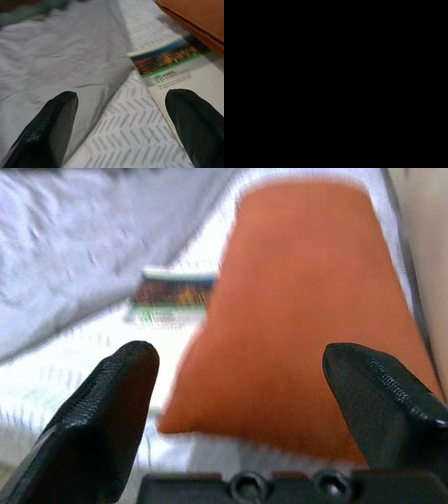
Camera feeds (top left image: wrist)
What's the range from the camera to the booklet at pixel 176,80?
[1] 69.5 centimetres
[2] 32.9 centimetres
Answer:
2
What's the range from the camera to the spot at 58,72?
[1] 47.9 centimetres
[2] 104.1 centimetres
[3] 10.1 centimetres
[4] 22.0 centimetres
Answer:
1
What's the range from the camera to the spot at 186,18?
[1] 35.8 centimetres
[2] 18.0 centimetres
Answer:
1
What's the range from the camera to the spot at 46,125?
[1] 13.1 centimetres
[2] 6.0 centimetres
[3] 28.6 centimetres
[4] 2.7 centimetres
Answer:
2
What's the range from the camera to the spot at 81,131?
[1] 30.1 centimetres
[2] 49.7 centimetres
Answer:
1
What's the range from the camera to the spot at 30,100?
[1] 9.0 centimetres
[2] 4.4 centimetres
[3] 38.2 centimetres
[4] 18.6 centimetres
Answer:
3
